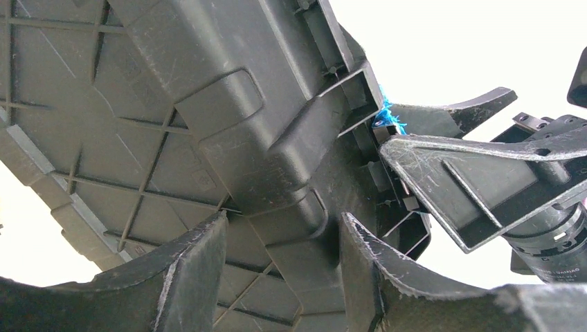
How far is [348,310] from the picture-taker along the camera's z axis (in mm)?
113

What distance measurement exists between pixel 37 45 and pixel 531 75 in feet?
1.684

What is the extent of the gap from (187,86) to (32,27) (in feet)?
0.300

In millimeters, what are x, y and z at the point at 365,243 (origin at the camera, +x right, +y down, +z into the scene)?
(23, 25, 101)

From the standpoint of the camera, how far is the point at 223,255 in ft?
0.438

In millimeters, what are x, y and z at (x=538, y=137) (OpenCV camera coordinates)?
(165, -21, 202)

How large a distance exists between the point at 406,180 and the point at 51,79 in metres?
0.192

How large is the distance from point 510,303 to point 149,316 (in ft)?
0.223

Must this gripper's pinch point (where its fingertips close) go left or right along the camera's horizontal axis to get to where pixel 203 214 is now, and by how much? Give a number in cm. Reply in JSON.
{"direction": "left", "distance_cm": 4.2}

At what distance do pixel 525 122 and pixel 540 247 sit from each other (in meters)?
0.094

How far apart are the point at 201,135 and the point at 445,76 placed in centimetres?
46.6

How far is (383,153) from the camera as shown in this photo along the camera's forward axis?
164 mm

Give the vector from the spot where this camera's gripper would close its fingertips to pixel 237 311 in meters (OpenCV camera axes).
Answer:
(-0.028, 0.061, 0.027)

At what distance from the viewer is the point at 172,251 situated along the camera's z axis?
9.2 centimetres

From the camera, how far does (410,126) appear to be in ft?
0.788

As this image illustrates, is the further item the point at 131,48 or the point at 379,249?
the point at 131,48

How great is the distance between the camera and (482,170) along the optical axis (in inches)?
6.24

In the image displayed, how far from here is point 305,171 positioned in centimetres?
11.9

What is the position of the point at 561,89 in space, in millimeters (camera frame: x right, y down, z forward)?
(345, -104, 385)

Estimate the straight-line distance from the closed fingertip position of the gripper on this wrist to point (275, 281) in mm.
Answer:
36

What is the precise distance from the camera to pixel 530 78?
39.9 centimetres

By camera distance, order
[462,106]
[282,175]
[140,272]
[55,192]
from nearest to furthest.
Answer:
[140,272], [282,175], [55,192], [462,106]

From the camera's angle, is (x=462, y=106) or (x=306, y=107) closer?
(x=306, y=107)

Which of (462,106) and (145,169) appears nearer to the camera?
(145,169)

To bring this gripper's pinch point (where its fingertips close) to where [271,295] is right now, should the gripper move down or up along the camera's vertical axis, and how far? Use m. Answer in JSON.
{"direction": "down", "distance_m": 0.045}

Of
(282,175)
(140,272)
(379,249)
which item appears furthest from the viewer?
(282,175)

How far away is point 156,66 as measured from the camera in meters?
0.113
